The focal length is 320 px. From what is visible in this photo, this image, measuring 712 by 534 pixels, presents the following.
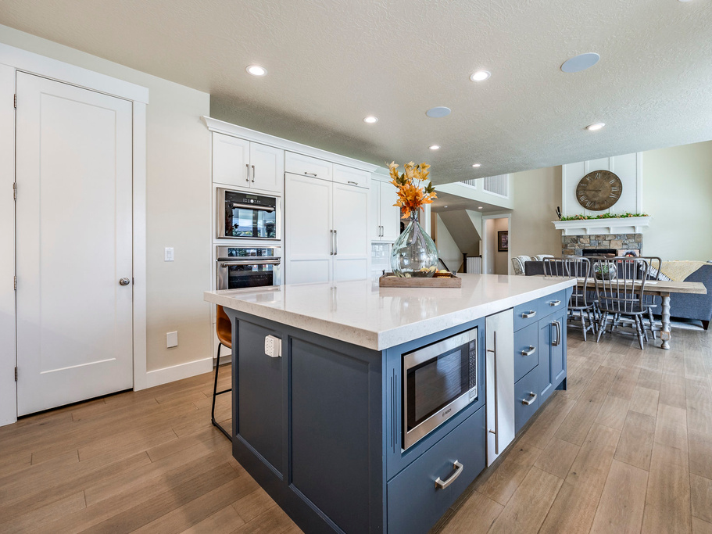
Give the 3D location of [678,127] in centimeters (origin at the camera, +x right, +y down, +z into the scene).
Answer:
(342, -148, 325)

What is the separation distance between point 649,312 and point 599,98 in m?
2.46

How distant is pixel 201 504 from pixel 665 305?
14.7 ft

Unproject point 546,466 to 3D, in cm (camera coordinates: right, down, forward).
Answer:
(91, 95, 149)

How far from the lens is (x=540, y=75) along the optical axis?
239 centimetres

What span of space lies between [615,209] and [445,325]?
30.8 feet

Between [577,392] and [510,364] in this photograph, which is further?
[577,392]

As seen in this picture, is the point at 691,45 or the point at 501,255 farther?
the point at 501,255

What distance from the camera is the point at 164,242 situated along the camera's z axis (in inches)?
103

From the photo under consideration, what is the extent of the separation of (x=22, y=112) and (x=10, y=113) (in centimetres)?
6

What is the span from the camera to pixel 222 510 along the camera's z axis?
1.30 metres

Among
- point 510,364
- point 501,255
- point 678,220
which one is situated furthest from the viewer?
point 501,255

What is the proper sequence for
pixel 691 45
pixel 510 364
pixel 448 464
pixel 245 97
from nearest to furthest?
pixel 448 464 < pixel 510 364 < pixel 691 45 < pixel 245 97

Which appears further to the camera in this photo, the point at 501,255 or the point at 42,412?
the point at 501,255

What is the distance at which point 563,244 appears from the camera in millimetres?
8556

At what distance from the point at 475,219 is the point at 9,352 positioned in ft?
32.1

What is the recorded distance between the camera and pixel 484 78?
2.45 metres

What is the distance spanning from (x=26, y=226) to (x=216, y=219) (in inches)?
45.5

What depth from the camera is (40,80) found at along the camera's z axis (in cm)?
214

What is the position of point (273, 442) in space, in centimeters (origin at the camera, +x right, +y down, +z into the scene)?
(-33, 72, 132)

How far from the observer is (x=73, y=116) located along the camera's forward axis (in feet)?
7.38

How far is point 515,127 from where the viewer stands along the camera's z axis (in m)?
3.36

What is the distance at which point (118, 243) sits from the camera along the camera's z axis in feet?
7.93
